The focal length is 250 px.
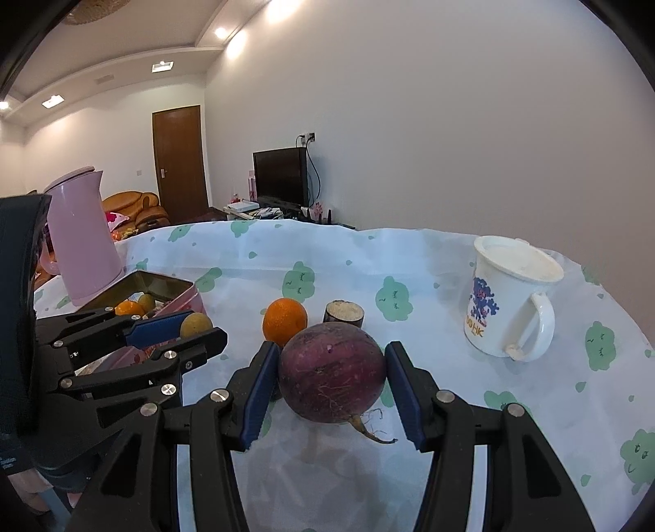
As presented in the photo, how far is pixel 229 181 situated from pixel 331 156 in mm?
2092

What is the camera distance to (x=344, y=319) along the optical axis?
209 millimetres

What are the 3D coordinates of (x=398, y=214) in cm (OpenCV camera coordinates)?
(37.8, -38.0, 133.9)

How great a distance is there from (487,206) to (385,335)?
1.042m

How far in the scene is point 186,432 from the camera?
2.39 inches

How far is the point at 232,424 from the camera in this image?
0.213 ft

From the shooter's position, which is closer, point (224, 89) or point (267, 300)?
point (267, 300)

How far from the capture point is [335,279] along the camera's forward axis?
321mm

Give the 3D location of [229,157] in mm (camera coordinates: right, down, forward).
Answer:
(-1336, -1636, 2811)

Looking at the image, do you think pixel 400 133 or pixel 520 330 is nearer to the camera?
pixel 520 330

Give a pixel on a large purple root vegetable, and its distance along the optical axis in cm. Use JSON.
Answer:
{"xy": [333, 373], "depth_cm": 9.6}

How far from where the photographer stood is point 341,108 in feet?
4.386

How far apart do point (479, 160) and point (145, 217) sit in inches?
143.05

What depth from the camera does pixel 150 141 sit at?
2820mm

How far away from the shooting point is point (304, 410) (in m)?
0.099

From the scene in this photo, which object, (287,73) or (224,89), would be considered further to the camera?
(224,89)

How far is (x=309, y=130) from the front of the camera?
161.8 centimetres

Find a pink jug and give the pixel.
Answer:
(84, 242)

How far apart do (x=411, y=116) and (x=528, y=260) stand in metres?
1.213
